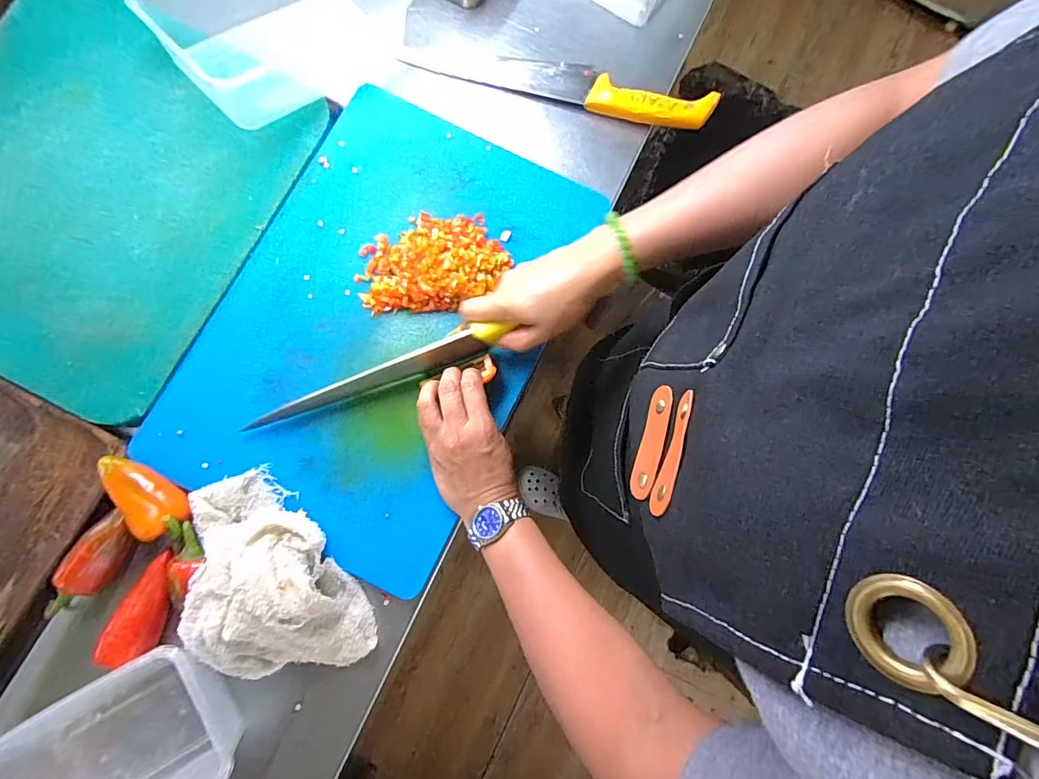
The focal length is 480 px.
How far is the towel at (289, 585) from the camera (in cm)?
41.5
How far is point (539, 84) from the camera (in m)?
0.527
